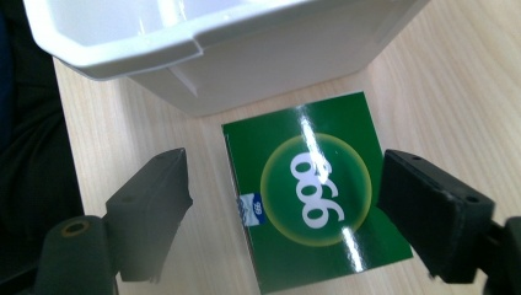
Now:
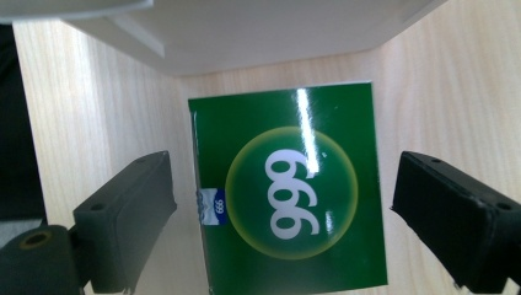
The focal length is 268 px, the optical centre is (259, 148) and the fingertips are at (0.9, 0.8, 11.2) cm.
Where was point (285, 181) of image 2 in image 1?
[309, 178]
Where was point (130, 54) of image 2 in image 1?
[168, 100]
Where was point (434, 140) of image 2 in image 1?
[430, 139]
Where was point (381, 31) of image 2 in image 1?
[363, 54]
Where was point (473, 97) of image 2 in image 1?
[455, 97]
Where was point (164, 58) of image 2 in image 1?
[197, 98]
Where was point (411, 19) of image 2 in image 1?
[383, 40]
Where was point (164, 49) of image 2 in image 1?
[196, 92]
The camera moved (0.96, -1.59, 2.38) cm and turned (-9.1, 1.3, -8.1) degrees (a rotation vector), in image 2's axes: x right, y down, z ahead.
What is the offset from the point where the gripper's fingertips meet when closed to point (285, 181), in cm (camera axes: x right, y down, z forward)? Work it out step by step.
In image 1: (309, 178)
Lens distortion: small
Corrected for the turn = (309, 178) rotated by (9.1, -1.3, 8.1) degrees = (301, 142)
Shift in y = 142 − 181 = -39 px
Pixels from centre = 142 − 148 = -6 px
Depth = (focal length × move down − pixels from centre × move ahead) / shift = (268 × (-1.59) − (-6) × 2.38) / (-39) = (-426.12 − (-14.28)) / (-39) = -411.84 / (-39) = 10.6 cm
Right of the camera = (x − centre x) × depth / focal length = (285 − 259) × 10.6 / 268 = 1.0 cm
Down from the camera = (y − centre y) × depth / focal length = (181 − 148) × 10.6 / 268 = 1.3 cm
Offset = (right, down, depth) − fingertips = (1.0, 1.3, 10.6) − (0.9, 0.8, 11.2) = (0.1, 0.5, -0.6) cm
Would the fingertips close on that exact spot? yes
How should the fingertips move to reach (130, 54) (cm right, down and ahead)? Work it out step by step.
In image 1: (168, 100)
Lens distortion: small
Corrected for the turn = (168, 100) rotated by (9.1, -1.3, 8.1) degrees = (168, 40)
Shift in x = 168 − 130 = 38 px
Pixels from centre = 168 − 259 = -91 px
Depth = (focal length × move right − pixels from centre × move ahead) / shift = (268 × 0.96 − (-91) × 2.38) / 38 = (257.28 − (-216.58)) / 38 = 473.86 / 38 = 12.5 cm
Right of the camera = (x − centre x) × depth / focal length = (130 − 259) × 12.5 / 268 = -6.0 cm
Down from the camera = (y − centre y) × depth / focal length = (54 − 148) × 12.5 / 268 = -4.4 cm
Offset = (right, down, depth) − fingertips = (-6.0, -4.4, 12.5) − (0.9, 0.8, 11.2) = (-6.9, -5.2, 1.3) cm
Would the fingertips close on that exact spot? no
